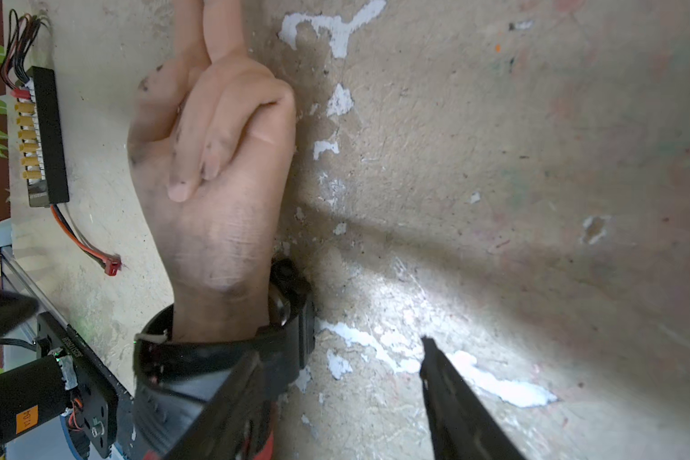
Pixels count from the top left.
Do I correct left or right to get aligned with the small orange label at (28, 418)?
Left
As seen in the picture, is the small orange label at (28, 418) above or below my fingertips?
Below
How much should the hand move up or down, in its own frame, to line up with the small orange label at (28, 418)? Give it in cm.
23.3cm down
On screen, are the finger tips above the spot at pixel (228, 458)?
Yes
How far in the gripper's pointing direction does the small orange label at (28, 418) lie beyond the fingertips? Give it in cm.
Roughly 11.3cm
